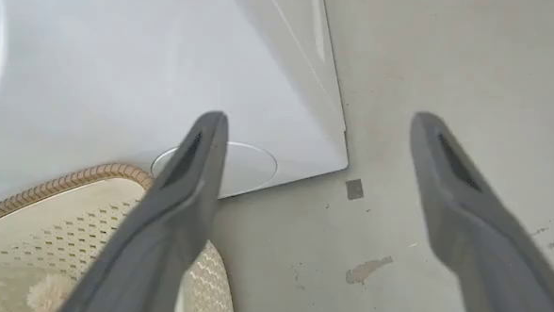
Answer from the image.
(1) How far is the surface at (304, 176) from where the picture was taken?
Solution: 18.1 inches
(2) Is the surface at (138, 298) out past 1.8 inches from the camera?
Solution: yes
(3) 5 inches — is the surface at (234, 54) closer than that to the camera?
Solution: no
(4) Given 10 inches, is the surface at (388, 304) nearer the camera than that?
Solution: no
(5) i need the depth for the surface at (110, 185)
Solution: 16.2 inches
(6) does the camera sit more than 24 inches from the surface at (192, 90)
Solution: no
